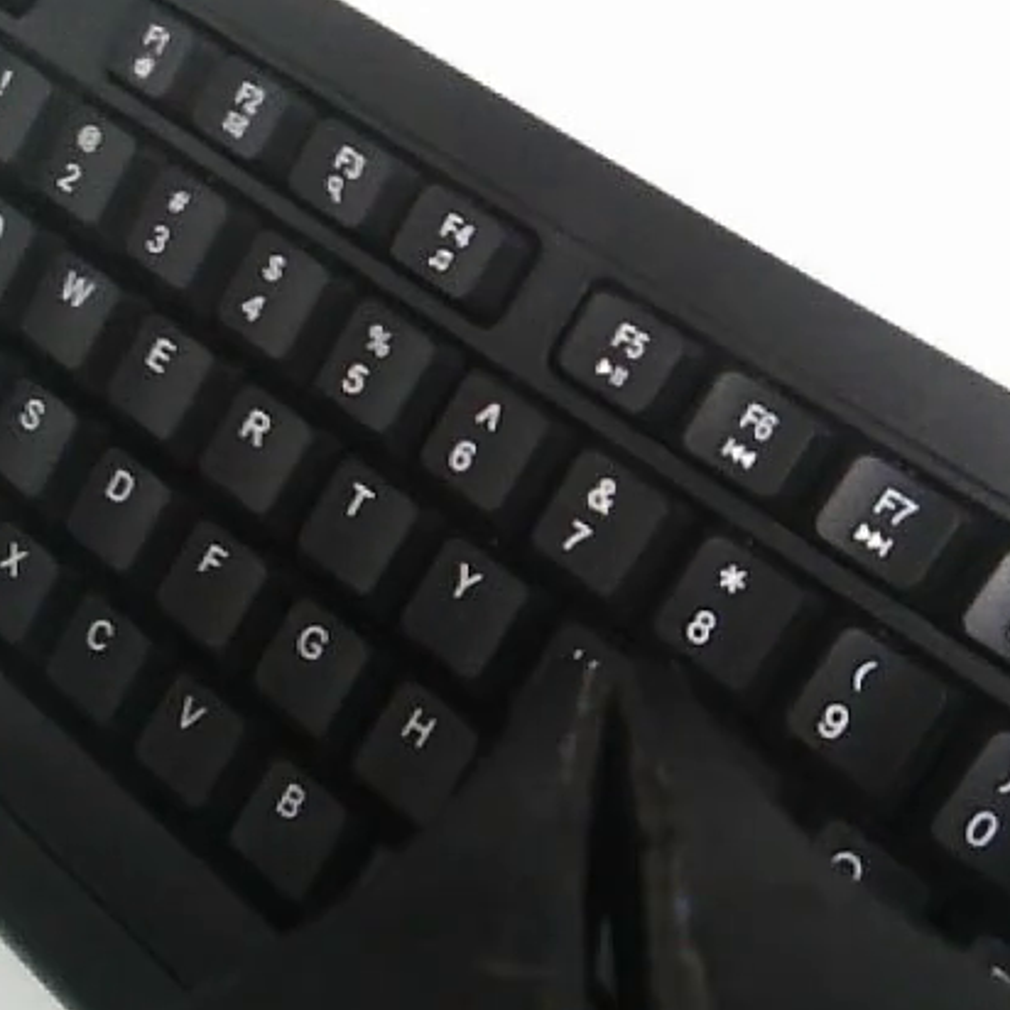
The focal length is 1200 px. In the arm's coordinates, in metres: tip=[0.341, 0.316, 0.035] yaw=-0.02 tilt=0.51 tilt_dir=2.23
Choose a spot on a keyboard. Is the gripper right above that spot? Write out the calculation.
Keyboard: pixel (278, 400)
Where the gripper would land: (674, 762)
Gap right in the picture: about -0.059 m
Gap up in the picture: about 0.044 m
Picture right, in the arm's axes = (cos(yaw), sin(yaw)) = (cos(-0.02), sin(-0.02)) = (1.000, -0.020)
Picture up, in the arm's axes = (-sin(yaw), cos(yaw)) = (0.020, 1.000)
Move = gap right * picture right + gap up * picture up = -0.059 * (1.000, -0.020) + 0.044 * (0.020, 1.000) = (-0.058, 0.045) m
Goal = tip + move = (0.341, 0.316) + (-0.058, 0.045) = (0.283, 0.361) m
Length of the move = sqrt((-0.058)^2 + 0.045^2) = 0.073 m
Lined up (within 0.02 m)? 0.073 >= 0.02, so no
